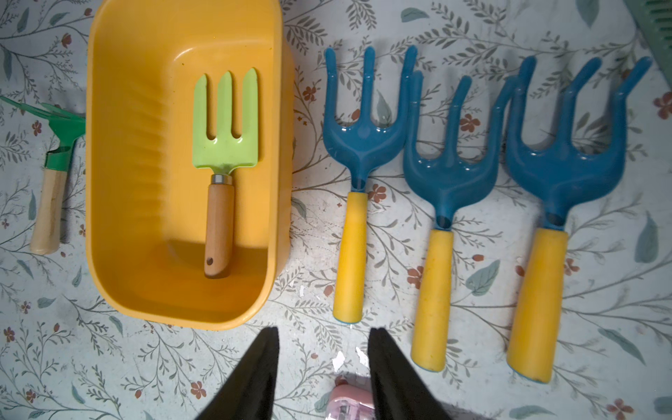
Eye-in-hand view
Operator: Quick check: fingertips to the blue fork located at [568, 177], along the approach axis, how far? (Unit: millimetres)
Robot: 102
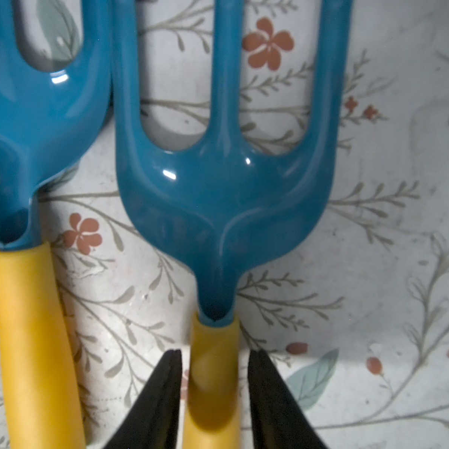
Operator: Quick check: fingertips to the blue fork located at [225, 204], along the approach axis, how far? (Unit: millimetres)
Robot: 19
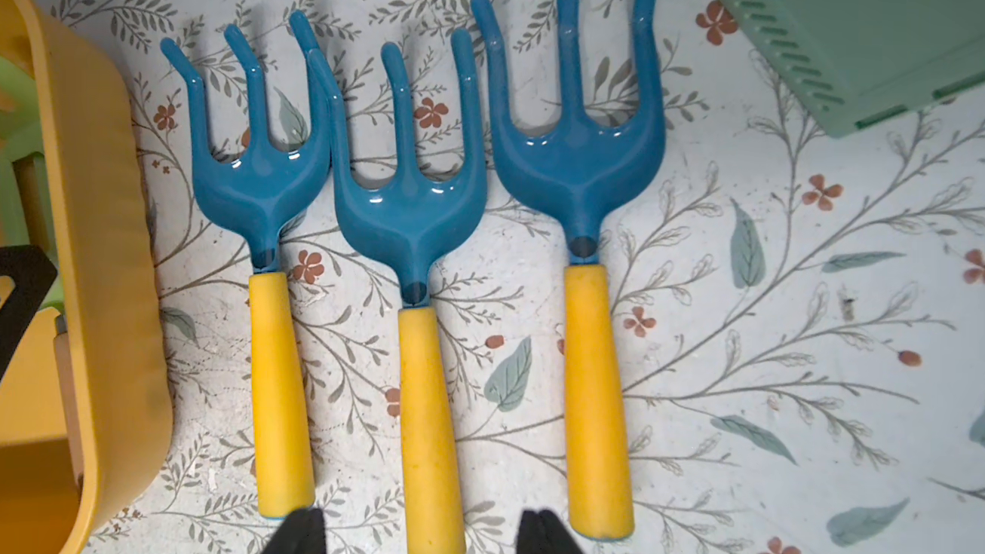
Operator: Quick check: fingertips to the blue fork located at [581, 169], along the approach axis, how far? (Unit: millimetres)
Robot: 145
